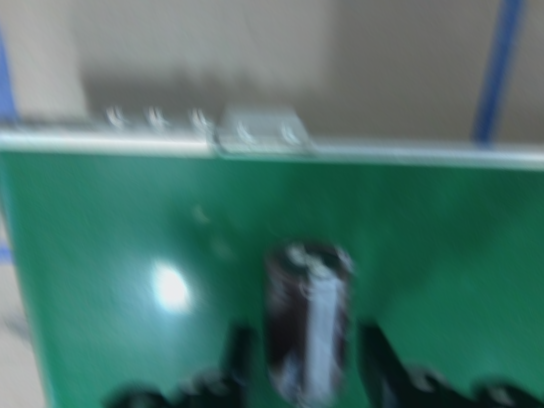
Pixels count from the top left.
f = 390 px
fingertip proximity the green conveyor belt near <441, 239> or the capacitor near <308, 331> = capacitor
